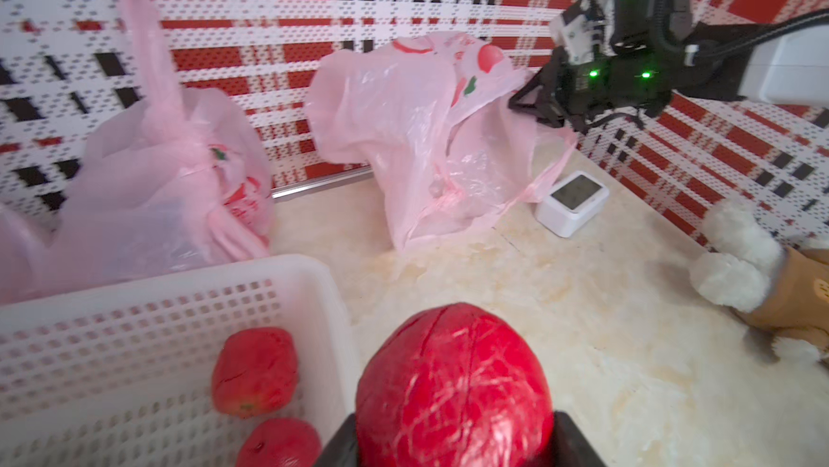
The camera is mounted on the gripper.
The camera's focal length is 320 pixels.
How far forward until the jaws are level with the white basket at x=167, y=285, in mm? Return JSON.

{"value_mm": 157}

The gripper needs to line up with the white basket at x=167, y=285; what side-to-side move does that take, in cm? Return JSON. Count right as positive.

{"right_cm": -23.3}

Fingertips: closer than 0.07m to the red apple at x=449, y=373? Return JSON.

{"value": true}

